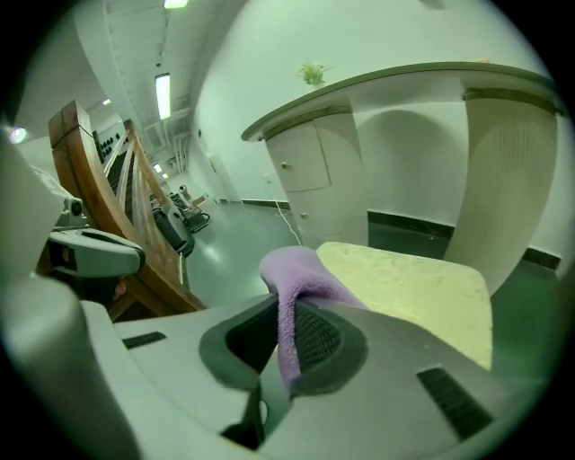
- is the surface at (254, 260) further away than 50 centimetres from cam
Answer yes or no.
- Yes
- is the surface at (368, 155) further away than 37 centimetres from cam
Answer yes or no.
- Yes
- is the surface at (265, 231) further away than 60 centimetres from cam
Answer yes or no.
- Yes
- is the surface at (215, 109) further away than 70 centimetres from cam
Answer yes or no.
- Yes
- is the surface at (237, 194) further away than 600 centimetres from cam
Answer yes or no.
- No
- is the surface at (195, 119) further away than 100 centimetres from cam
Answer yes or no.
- Yes
